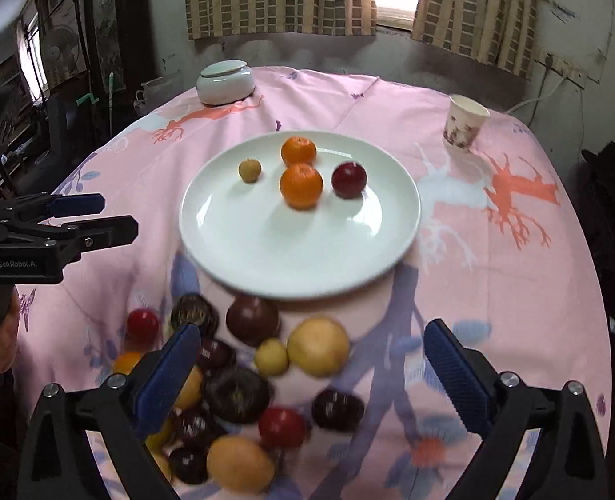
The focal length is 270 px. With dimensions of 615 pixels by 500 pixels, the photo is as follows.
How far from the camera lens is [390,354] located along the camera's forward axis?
0.651ft

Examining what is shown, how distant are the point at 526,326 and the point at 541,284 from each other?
0.208 ft

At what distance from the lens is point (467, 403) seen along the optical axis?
67 mm

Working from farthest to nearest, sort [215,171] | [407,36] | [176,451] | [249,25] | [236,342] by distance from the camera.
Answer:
1. [249,25]
2. [407,36]
3. [215,171]
4. [236,342]
5. [176,451]

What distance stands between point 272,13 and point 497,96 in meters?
0.97

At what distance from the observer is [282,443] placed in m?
0.14

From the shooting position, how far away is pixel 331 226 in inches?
10.99

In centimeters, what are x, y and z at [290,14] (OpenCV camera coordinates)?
(-7.1, -91.2, 76.4)

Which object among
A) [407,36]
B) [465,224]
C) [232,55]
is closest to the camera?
[465,224]

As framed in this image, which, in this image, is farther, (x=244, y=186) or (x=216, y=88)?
(x=216, y=88)

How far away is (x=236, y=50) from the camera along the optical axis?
1058mm

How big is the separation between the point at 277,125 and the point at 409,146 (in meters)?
0.22

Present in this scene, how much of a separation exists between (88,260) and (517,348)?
47.7 cm

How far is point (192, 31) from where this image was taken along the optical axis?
0.95 m

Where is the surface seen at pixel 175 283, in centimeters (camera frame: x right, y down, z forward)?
(-12.7, 3.2, 24.1)

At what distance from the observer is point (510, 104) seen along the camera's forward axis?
76.1 centimetres

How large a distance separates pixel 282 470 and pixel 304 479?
0.055 feet

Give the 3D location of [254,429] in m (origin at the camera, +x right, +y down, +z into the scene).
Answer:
(-0.039, 0.130, 0.165)

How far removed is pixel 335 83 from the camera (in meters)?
0.56

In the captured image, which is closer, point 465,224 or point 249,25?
point 465,224

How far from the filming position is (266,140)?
349 millimetres

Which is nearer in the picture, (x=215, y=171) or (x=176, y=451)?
(x=176, y=451)

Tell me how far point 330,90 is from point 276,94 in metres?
0.12
